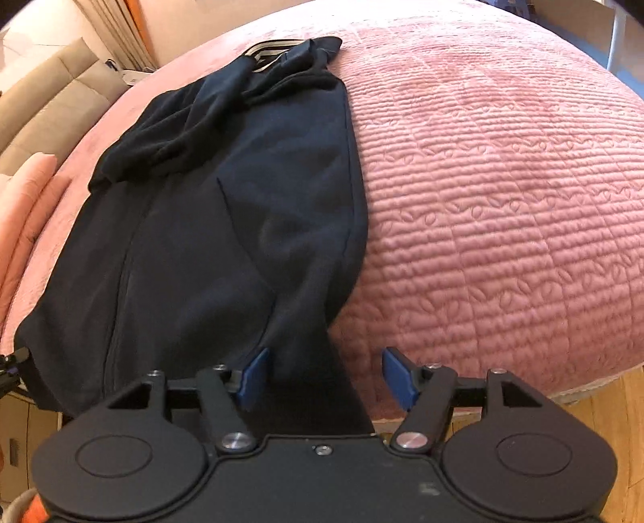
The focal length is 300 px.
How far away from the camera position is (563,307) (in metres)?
0.136

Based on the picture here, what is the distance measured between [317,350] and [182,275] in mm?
139

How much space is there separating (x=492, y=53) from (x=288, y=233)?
39.2 centimetres

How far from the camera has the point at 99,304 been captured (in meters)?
0.235

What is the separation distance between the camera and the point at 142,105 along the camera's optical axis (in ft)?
2.322

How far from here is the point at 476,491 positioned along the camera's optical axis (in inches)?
1.67

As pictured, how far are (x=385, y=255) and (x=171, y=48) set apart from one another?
254.2 cm

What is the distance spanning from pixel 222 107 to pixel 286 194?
0.693ft

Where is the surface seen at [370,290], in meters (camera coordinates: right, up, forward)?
(0.024, -0.005, 0.176)

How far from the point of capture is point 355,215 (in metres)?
0.194

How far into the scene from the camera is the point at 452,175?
19.6cm

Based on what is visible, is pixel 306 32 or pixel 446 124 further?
pixel 306 32

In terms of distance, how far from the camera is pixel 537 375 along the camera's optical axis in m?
0.135

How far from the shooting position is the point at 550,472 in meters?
0.040

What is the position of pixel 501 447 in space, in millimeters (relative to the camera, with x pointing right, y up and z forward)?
(38, -36, 51)

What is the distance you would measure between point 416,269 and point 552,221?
10.3 centimetres

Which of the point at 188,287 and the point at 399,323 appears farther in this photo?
the point at 188,287

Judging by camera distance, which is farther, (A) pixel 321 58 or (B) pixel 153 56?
(B) pixel 153 56

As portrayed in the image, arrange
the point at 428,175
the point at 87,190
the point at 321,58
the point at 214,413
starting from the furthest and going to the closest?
the point at 87,190 → the point at 321,58 → the point at 428,175 → the point at 214,413

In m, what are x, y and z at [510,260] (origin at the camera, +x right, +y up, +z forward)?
(0.108, 0.012, 0.155)

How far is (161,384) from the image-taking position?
0.248 ft

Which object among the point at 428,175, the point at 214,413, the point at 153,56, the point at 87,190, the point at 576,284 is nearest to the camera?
the point at 214,413

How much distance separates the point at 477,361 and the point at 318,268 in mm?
105
